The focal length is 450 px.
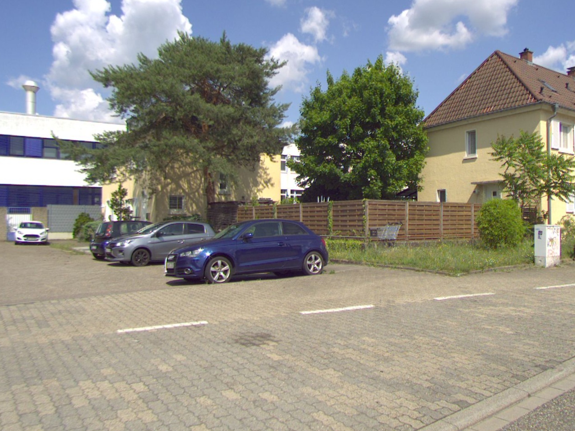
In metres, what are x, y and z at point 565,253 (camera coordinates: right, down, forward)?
(8.41, 1.11, 13.22)

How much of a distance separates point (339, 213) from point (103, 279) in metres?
8.09

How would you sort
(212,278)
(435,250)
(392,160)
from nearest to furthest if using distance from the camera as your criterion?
(212,278)
(435,250)
(392,160)

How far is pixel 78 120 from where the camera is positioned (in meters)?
41.2

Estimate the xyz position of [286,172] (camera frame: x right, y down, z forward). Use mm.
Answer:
(-71, -4959, 55165)

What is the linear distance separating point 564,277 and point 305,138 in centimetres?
1970

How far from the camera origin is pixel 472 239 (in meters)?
17.2

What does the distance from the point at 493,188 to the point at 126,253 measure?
1757cm

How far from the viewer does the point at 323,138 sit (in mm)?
24921

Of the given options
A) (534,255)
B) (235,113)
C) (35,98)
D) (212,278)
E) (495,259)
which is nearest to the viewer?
(212,278)

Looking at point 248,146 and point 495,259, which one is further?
point 248,146

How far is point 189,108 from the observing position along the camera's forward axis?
20674 millimetres

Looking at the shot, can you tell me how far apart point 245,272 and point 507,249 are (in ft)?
27.5

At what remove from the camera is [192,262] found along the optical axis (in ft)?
31.4

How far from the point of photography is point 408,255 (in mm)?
12993

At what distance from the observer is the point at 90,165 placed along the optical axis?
845 inches

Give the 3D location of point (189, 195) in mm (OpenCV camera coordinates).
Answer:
(-5586, -1083, 26538)

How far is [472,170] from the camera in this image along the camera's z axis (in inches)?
918

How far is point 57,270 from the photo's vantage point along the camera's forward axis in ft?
44.6

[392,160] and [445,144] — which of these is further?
[445,144]

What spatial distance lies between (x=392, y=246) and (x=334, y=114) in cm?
1214

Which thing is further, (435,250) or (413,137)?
(413,137)

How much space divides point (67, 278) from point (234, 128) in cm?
1196
